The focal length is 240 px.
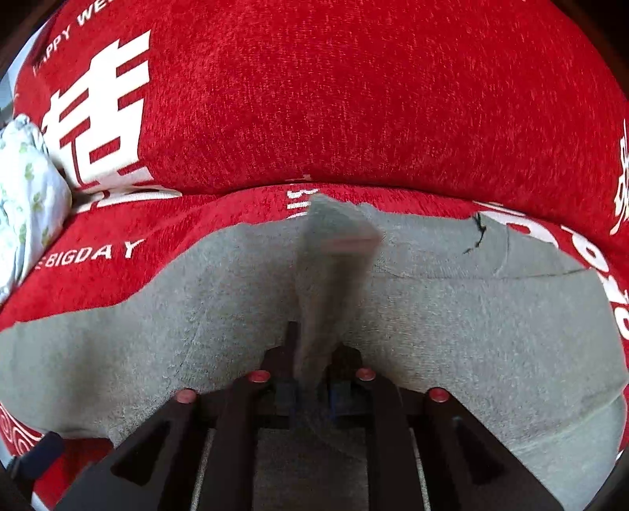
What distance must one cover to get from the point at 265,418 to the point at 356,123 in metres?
0.215

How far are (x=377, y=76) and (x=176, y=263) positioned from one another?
23.1 centimetres

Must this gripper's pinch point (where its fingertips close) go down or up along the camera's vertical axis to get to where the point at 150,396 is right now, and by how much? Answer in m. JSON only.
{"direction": "down", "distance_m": 0.039}

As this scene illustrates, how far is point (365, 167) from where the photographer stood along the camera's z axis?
0.221 metres

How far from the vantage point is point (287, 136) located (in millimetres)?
202

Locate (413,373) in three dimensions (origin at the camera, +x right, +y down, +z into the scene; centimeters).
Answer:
(5.6, 5.6, 11.1)

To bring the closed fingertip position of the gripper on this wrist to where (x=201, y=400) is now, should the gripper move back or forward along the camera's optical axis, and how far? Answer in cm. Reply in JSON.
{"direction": "back", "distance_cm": 6.1}

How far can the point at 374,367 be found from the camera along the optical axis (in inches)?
4.55

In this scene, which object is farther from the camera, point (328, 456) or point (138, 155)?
point (138, 155)

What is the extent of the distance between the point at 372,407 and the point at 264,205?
21.5 cm

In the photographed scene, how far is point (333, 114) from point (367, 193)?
9.2 cm

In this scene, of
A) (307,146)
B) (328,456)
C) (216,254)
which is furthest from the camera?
(307,146)

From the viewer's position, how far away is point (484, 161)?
174 mm

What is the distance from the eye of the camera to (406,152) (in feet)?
0.633

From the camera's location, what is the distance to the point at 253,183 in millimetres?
266

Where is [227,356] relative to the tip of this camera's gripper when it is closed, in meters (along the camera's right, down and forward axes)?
(-0.046, 0.013, -0.005)

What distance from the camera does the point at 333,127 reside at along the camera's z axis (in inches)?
7.38

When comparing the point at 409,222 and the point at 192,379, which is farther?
the point at 409,222

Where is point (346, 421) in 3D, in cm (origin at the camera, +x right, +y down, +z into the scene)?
(1.3, 5.1, 6.8)

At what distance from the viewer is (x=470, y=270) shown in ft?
0.511

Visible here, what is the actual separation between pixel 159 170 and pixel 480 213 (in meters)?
0.362

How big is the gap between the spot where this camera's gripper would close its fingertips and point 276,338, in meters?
0.019

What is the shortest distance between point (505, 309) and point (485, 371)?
54mm

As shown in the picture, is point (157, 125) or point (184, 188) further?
point (184, 188)

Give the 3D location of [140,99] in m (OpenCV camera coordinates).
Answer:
(-0.207, -0.208, 0.188)

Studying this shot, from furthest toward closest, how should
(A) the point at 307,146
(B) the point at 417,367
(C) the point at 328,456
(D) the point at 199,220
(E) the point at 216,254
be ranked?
1. (D) the point at 199,220
2. (A) the point at 307,146
3. (E) the point at 216,254
4. (B) the point at 417,367
5. (C) the point at 328,456
